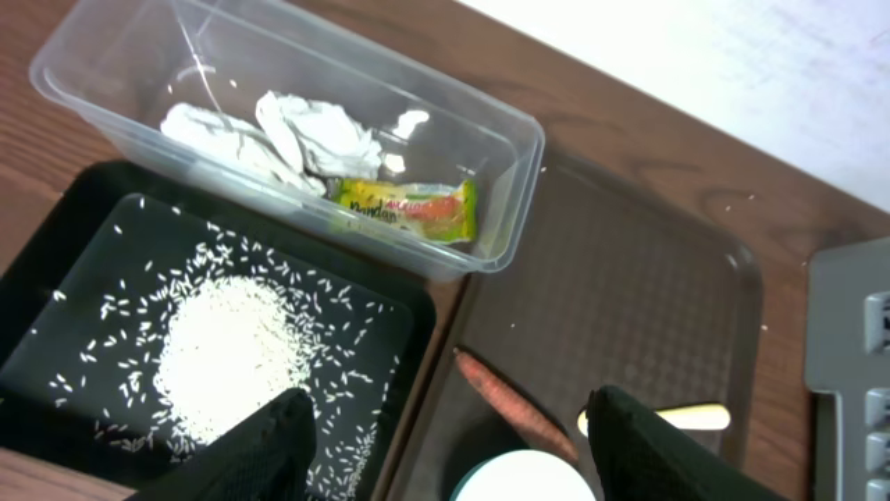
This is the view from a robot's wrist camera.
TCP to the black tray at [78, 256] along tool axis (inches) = 8.6
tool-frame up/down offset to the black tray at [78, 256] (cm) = 7.5 down
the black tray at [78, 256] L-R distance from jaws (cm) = 27.0 left
